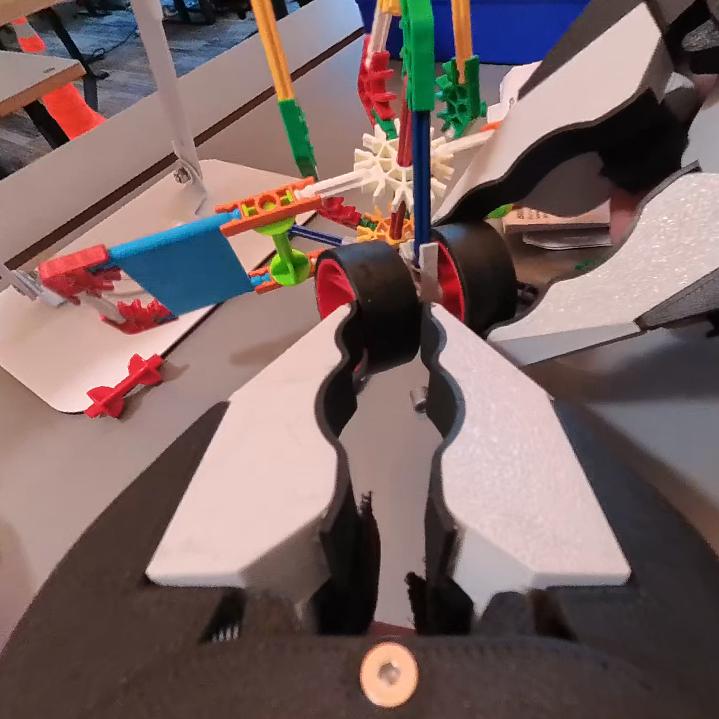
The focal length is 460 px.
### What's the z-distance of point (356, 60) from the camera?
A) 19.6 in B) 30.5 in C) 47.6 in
A

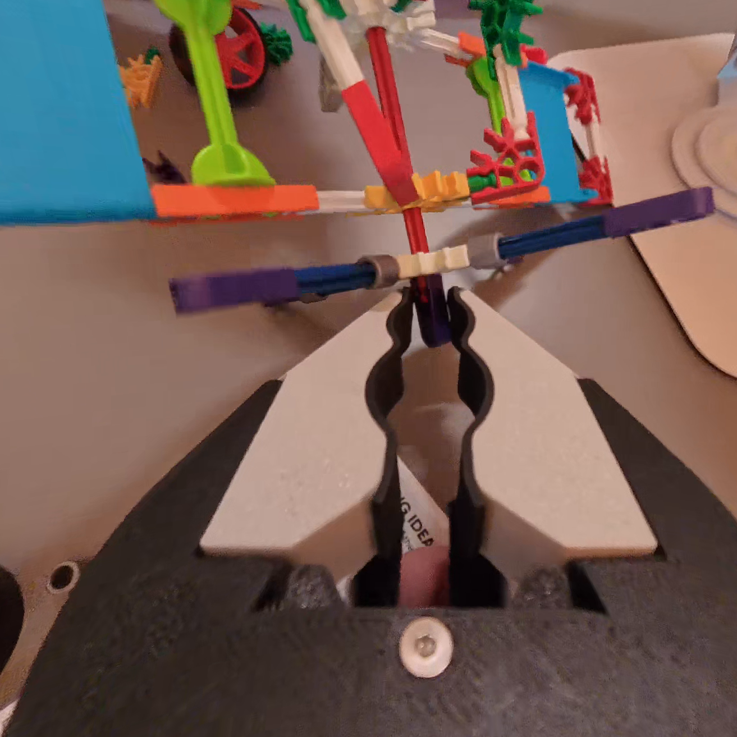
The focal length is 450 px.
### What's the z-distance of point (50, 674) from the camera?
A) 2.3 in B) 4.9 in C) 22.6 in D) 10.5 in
A

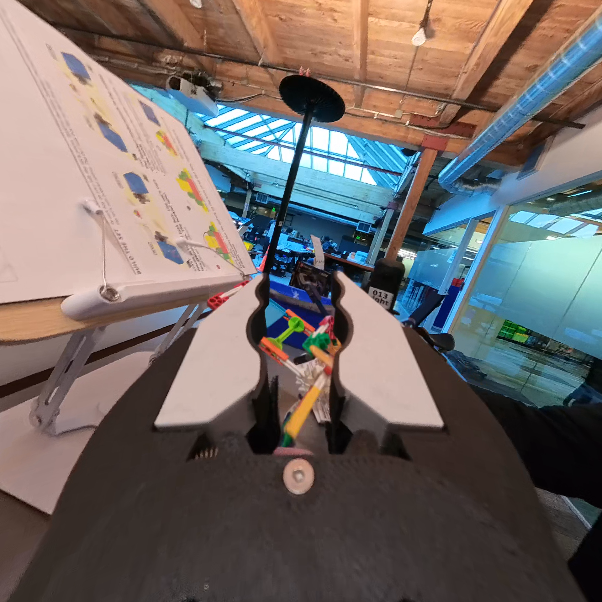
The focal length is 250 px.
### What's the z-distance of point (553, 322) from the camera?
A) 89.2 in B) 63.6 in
A

